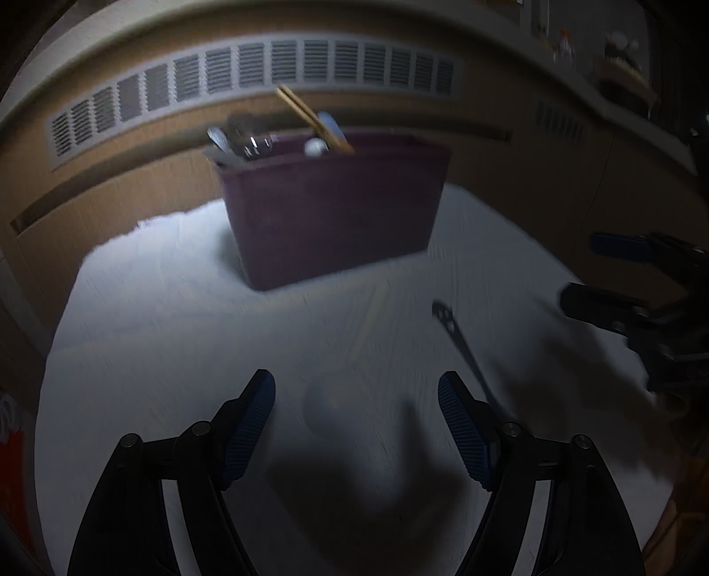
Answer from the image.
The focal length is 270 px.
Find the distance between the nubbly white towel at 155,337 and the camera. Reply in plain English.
The nubbly white towel at 155,337 lies at roughly 6.6 in from the camera.
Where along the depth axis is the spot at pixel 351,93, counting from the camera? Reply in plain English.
From the viewpoint of this photo, the spot at pixel 351,93 is 10.7 in away.
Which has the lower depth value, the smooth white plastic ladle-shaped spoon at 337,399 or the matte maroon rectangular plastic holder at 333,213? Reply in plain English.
Of the smooth white plastic ladle-shaped spoon at 337,399 and the matte maroon rectangular plastic holder at 333,213, the camera is closer to the smooth white plastic ladle-shaped spoon.
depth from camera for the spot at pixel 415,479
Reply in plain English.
From the lens, the spot at pixel 415,479 is about 4.7 in away.
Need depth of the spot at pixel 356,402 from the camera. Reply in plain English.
The spot at pixel 356,402 sits 6.0 in from the camera.
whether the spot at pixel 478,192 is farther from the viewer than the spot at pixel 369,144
Yes.
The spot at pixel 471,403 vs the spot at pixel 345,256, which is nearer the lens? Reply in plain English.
Of the spot at pixel 471,403 and the spot at pixel 345,256, the camera is closer to the spot at pixel 471,403.
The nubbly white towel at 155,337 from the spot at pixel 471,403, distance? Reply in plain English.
The distance from the nubbly white towel at 155,337 to the spot at pixel 471,403 is 8.4 in.
